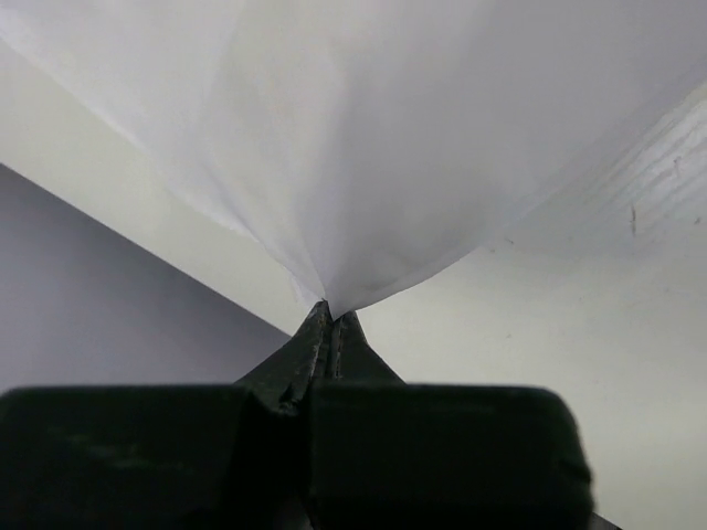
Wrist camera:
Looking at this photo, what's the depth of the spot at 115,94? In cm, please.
It's roughly 18.8 cm from the lens.
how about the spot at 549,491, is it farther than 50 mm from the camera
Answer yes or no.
No.
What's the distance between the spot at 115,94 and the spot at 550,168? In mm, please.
Around 180 mm.
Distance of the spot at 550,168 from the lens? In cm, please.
Somewhere near 13.8 cm.
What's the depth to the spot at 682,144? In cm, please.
It's 11.8 cm away.
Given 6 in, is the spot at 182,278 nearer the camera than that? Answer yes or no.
No.
